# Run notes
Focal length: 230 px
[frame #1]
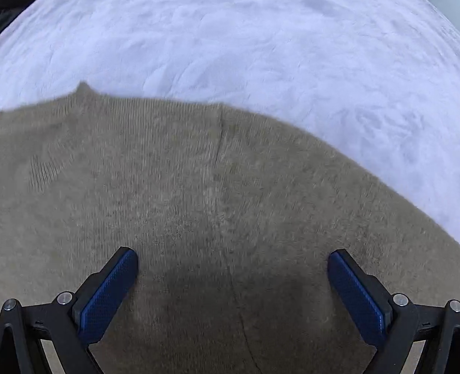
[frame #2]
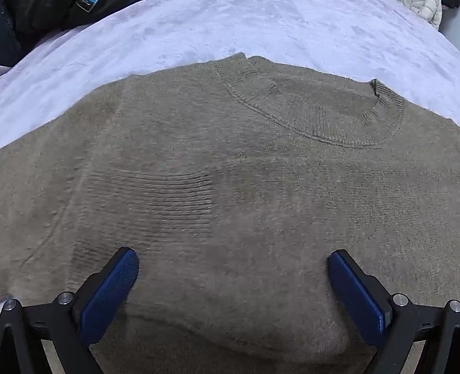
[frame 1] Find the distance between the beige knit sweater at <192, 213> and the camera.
About 10.1 cm from the camera.
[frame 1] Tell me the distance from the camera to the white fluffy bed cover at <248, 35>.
14.5 cm, roughly.
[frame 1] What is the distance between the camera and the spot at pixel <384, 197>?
About 10.4 cm from the camera.
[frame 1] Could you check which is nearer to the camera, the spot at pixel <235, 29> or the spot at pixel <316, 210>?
Pretty sure it's the spot at pixel <316, 210>.
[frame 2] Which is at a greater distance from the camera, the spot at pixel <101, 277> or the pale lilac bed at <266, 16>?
The more distant is the pale lilac bed at <266, 16>.
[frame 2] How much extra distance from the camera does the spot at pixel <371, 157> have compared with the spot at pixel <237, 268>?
The spot at pixel <371, 157> is 3.6 cm farther back.
